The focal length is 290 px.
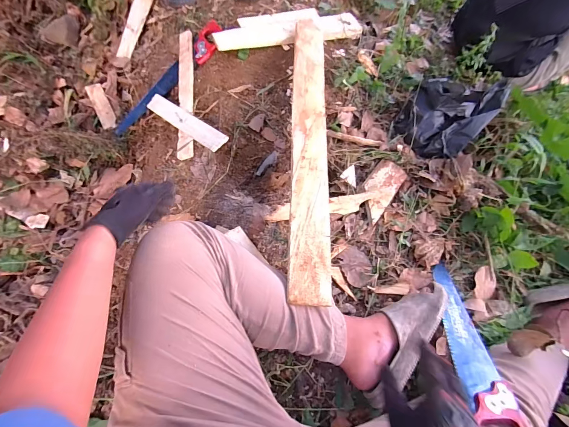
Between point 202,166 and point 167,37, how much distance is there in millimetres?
617

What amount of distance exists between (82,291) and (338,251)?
1.759ft

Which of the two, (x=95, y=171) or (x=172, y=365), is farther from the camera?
(x=95, y=171)

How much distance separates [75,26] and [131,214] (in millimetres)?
1378

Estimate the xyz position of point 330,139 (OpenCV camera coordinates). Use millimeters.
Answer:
(133, -215, 855)

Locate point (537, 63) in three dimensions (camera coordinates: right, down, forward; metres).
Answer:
(1.022, -0.603, 1.187)

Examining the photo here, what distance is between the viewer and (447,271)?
762 millimetres

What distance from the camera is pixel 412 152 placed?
2.942 feet

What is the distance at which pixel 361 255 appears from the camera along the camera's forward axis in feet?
2.41

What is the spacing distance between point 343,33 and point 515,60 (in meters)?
0.70

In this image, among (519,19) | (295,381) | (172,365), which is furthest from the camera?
(519,19)

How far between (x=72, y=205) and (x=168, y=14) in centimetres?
75.4

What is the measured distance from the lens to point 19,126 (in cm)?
106.5

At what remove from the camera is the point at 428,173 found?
2.825ft

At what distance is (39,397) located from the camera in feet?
1.06

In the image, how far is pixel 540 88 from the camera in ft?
4.58

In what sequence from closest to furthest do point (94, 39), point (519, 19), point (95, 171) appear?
point (95, 171), point (519, 19), point (94, 39)

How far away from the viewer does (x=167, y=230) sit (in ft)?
1.61

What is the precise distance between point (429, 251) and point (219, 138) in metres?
0.60

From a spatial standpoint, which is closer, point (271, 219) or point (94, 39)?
point (271, 219)

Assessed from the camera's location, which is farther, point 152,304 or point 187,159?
point 187,159

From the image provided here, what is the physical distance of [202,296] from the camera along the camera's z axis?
1.544 feet

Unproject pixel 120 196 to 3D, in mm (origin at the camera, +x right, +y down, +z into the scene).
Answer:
(-260, -27, 467)
